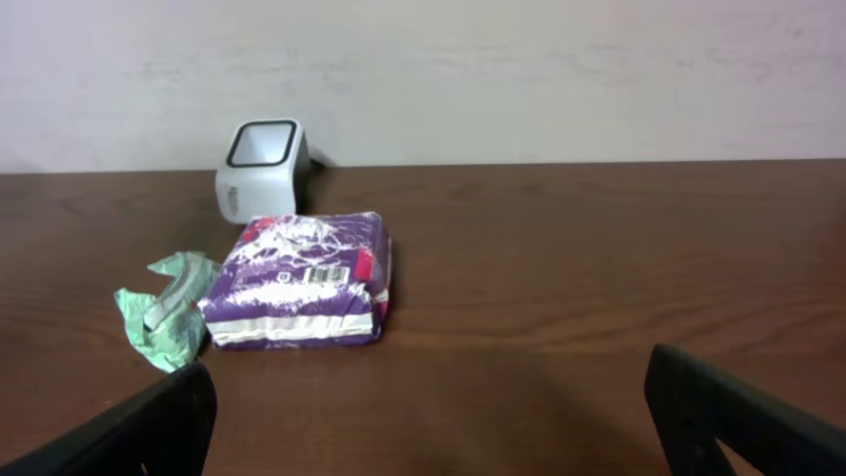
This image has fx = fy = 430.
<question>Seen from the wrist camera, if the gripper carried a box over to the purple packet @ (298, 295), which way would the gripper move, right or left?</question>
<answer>Left.</answer>
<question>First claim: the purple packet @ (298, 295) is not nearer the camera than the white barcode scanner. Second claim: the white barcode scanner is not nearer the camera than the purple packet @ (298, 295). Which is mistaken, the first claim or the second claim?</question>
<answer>The first claim.</answer>
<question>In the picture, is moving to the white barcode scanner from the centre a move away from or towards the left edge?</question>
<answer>Towards.</answer>
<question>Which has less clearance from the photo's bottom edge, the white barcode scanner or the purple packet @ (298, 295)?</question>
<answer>The purple packet.</answer>
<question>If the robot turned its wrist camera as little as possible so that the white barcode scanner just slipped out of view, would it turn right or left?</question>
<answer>Right.</answer>
